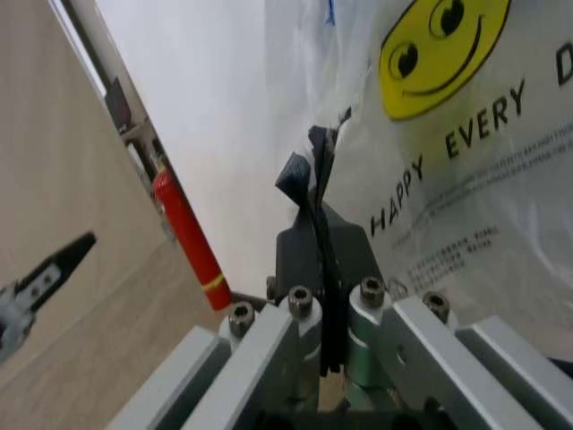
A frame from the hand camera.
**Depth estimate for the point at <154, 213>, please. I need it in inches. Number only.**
84.0

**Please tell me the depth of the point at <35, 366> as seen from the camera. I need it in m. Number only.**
1.599

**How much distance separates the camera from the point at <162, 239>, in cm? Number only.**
215.9

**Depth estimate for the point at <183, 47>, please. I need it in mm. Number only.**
643

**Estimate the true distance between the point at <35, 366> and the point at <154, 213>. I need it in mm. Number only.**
937

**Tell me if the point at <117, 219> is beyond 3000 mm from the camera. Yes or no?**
No

